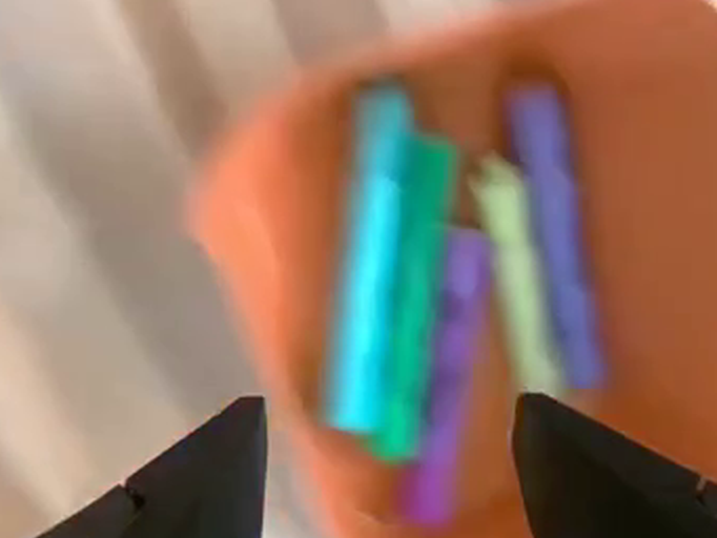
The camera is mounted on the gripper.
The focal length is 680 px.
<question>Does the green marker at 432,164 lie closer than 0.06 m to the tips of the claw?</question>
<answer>Nope</answer>
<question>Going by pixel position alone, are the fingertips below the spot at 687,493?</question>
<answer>Nope.</answer>
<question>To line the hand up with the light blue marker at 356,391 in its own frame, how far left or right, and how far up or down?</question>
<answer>It's 0.003 m left and 0.056 m down in the gripper's frame.</answer>
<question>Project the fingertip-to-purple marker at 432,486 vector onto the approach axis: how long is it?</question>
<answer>Looks like 0.132 m.</answer>
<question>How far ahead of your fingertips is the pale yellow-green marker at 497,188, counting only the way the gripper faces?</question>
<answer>0.135 m forward.</answer>
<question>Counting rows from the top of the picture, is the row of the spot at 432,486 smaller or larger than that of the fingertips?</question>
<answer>The row number is larger for the spot at 432,486.</answer>
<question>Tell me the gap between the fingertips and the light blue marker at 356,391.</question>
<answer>0.129 m from the fingertips.</answer>
